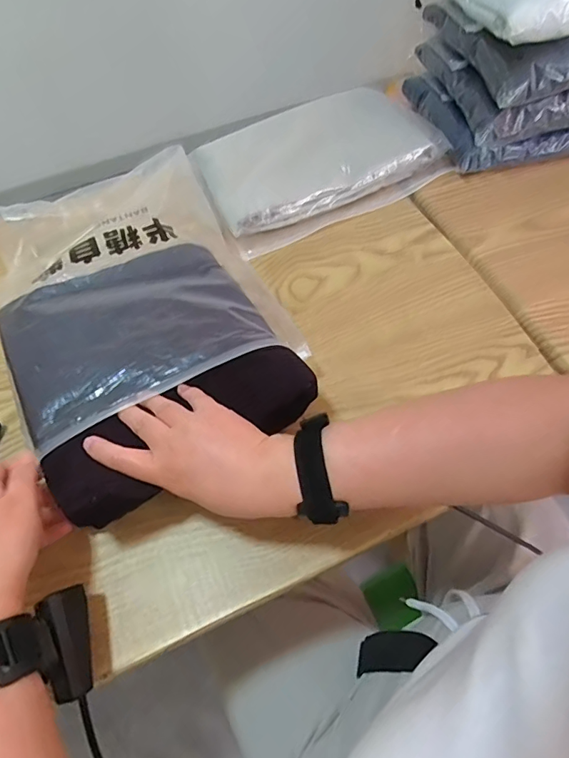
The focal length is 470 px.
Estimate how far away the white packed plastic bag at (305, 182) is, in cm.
62.9
